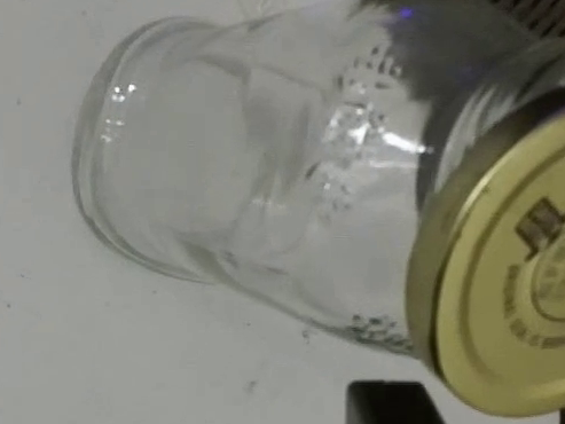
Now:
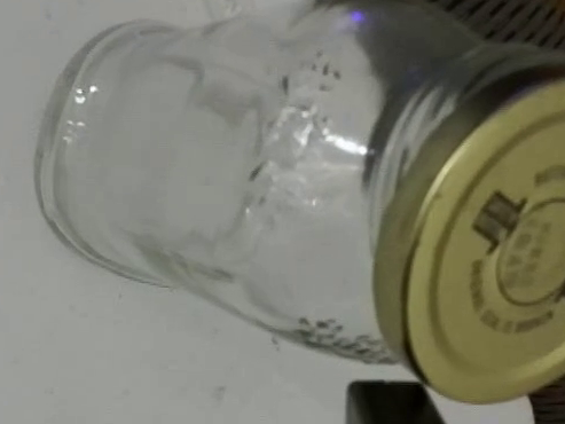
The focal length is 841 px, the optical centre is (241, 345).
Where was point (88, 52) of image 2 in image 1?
[124, 49]
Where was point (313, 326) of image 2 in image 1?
[366, 322]
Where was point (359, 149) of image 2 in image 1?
[416, 147]
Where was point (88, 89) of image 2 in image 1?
[127, 88]
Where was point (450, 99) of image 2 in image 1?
[509, 97]
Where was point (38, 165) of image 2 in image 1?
[75, 163]
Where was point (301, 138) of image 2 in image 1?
[358, 136]
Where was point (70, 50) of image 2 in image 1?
[105, 48]
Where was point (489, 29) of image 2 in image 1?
[512, 17]
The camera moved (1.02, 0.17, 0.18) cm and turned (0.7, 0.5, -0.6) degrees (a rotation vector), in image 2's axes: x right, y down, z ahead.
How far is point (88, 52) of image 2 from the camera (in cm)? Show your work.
Match in image 1: (124, 49)
Lens distortion: small
Corrected for the turn = (124, 49) rotated by (-0.7, -0.5, 0.6) degrees = (120, 59)
Disparity in x = 120 - 88 = 32 px
Pixels from centre = 120 - 241 = -121 px
Depth = (focal length · move right - pixels from centre · move ahead) / disparity = (841 · 1.02 - (-121) · 0.18) / 32 = (857.82 - (-21.78)) / 32 = 879.6 / 32 = 27.5 cm
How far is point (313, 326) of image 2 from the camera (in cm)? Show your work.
Match in image 1: (366, 322)
Lens distortion: small
Corrected for the turn = (366, 322) rotated by (-0.7, -0.5, 0.6) degrees = (359, 334)
Disparity in x = 359 - 313 = 46 px
Pixels from centre = 359 - 241 = 118 px
Depth = (focal length · move right - pixels from centre · move ahead) / disparity = (841 · 1.02 - 118 · 0.18) / 46 = (857.82 - 21.24) / 46 = 836.58 / 46 = 18.2 cm
